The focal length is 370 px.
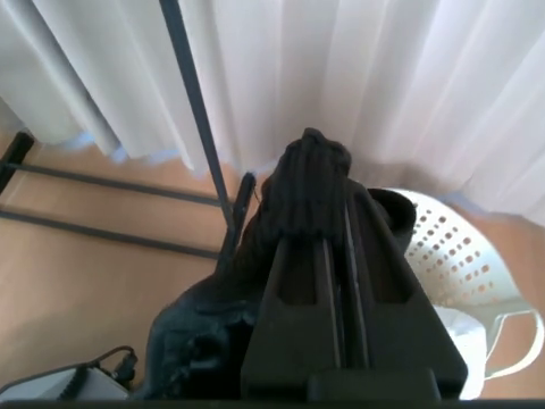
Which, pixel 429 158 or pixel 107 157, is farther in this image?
pixel 107 157

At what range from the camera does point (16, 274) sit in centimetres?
107.9

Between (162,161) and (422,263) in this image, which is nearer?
(422,263)

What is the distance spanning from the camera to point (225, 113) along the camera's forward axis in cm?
97.0

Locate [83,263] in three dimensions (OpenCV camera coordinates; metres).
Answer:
(-0.533, 0.166, 1.092)

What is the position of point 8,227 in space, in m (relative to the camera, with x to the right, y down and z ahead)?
(-0.774, 0.069, 1.148)

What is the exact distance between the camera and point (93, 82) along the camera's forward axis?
930 millimetres

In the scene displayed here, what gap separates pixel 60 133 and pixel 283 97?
75.0 centimetres

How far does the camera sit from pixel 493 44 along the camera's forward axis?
2.067 feet

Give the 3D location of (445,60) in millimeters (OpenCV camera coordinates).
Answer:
(330, -273, 674)

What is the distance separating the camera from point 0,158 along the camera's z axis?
1263 mm

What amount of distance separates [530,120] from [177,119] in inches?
33.51

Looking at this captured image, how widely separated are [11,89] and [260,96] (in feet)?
2.228

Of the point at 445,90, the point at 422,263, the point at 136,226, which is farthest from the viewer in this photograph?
the point at 136,226

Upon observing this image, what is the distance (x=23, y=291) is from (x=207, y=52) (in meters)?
0.814

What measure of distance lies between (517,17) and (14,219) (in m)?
1.351

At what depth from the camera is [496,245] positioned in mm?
1088

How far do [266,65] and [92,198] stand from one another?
0.698 m

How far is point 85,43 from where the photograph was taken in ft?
2.764

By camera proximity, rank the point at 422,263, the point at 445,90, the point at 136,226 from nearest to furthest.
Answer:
the point at 445,90
the point at 422,263
the point at 136,226

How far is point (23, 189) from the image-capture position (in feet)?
3.961

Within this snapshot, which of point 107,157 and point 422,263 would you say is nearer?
point 422,263

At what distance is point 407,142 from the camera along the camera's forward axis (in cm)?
91.6
